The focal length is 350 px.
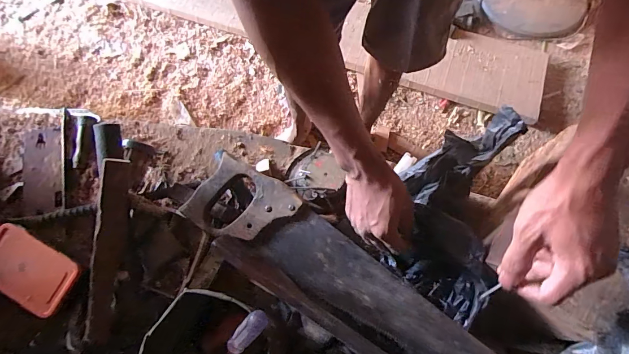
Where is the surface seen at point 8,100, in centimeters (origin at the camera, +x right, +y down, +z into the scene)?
(-114.9, -28.8, 132.8)

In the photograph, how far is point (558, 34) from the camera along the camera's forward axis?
125.3cm

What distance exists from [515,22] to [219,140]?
1.212m

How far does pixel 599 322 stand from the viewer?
0.377 meters

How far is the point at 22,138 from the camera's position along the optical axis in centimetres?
67.6

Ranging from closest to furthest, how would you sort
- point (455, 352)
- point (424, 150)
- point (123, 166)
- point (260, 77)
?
point (455, 352) → point (123, 166) → point (424, 150) → point (260, 77)

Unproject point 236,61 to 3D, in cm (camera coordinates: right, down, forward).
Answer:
(-27.9, -41.5, 125.3)

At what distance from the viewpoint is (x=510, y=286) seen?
32.0 cm

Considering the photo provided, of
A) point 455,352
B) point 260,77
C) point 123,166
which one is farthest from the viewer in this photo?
point 260,77

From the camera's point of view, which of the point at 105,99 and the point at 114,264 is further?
the point at 105,99

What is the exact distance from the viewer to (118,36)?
132.2 centimetres

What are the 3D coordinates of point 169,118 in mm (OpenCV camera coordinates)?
(-481, -196, 1168)

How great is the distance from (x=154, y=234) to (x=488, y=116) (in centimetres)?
104.3

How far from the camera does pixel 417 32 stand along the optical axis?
63.6cm

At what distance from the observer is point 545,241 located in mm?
286

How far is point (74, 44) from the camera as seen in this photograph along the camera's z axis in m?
1.345

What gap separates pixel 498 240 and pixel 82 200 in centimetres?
66.7

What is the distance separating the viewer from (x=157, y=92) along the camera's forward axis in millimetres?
1211

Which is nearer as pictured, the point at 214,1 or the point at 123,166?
the point at 123,166

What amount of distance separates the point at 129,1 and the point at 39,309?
1.260 m

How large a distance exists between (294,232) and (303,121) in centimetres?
62.9

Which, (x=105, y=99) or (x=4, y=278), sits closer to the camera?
(x=4, y=278)

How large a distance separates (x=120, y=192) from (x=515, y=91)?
115.6 cm
